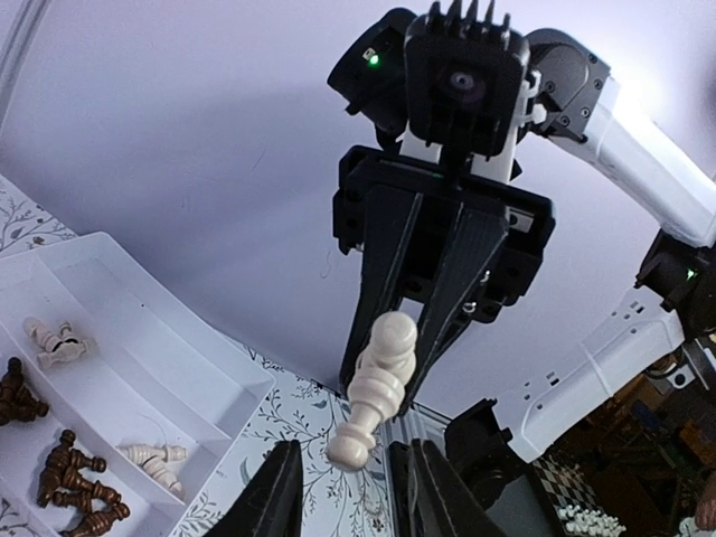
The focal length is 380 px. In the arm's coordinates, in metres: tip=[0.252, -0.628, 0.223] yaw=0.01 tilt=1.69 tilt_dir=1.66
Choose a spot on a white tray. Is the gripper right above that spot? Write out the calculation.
White tray: pixel (132, 392)
Spot straight below the gripper: (356, 455)
Error right in the picture ≈ -0.094 m
Error up in the picture ≈ 0.161 m
Picture right, in the arm's axes = (cos(yaw), sin(yaw)) = (cos(0.01), sin(0.01)) = (1.000, 0.010)
Picture up, in the arm's axes = (-sin(yaw), cos(yaw)) = (-0.010, 1.000)
Move = error right × picture right + error up × picture up = -0.094 × (1.000, 0.010) + 0.161 × (-0.010, 1.000) = (-0.096, 0.160) m
New position = tip + move = (0.252, -0.628) + (-0.096, 0.160) = (0.156, -0.468) m
Distance to move = √((-0.096)² + 0.160²) = 0.187 m
Lined up (within 0.02 m)? 0.187 ≥ 0.02, so no
